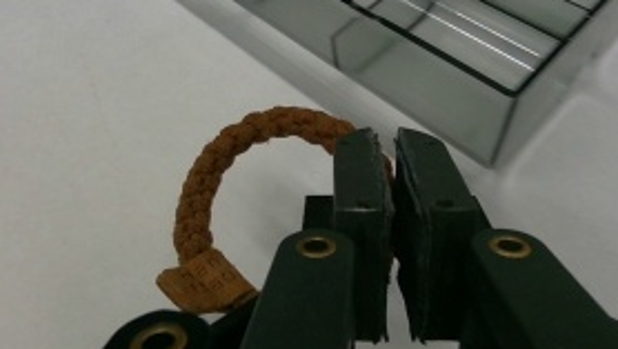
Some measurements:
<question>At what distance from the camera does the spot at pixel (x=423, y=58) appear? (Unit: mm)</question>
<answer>The camera is 120 mm from the spot at pixel (x=423, y=58).</answer>
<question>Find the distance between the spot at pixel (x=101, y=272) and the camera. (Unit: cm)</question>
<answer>14.7 cm, roughly.</answer>
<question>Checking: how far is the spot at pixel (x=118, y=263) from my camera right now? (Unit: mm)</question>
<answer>148 mm.</answer>
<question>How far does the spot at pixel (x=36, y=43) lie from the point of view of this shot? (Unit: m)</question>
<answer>Maybe 0.205 m.</answer>
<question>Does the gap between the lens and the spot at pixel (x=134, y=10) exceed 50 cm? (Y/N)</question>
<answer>N</answer>
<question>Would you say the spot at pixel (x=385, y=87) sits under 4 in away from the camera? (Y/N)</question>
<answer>N</answer>
